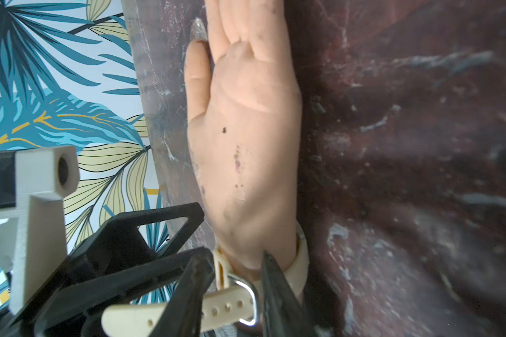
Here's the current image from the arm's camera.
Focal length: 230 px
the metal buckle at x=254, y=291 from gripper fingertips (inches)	0.6
